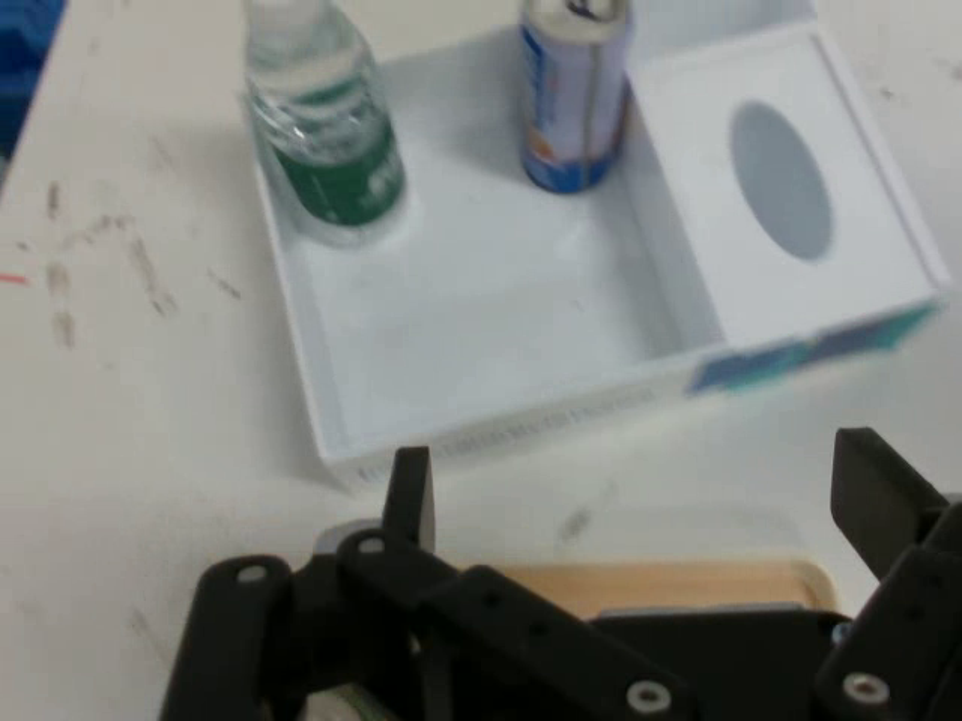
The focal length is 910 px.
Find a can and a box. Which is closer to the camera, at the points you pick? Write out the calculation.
Can: at (574, 90), depth ≈ 43.1 cm
Box: at (496, 325), depth ≈ 50.1 cm
Comparison: 43.1 < 50.1
Closer to the camera: can
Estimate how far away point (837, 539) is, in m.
0.461
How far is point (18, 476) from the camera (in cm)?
48.6
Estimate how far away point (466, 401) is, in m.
0.488
